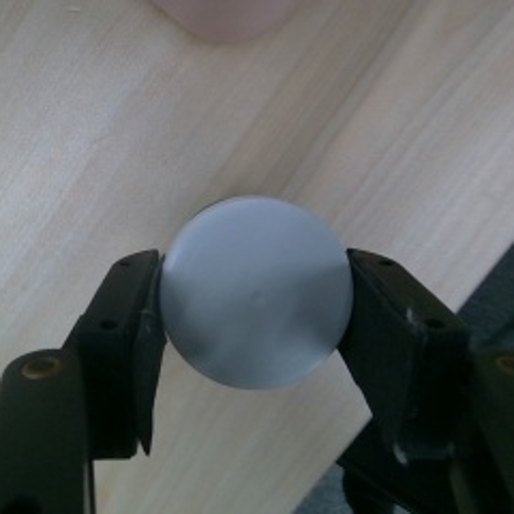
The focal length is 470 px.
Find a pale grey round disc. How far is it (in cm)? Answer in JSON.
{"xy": [255, 281], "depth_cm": 9.3}
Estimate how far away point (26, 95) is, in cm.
15.7
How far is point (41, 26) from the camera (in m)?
0.153
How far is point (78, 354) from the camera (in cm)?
7.3
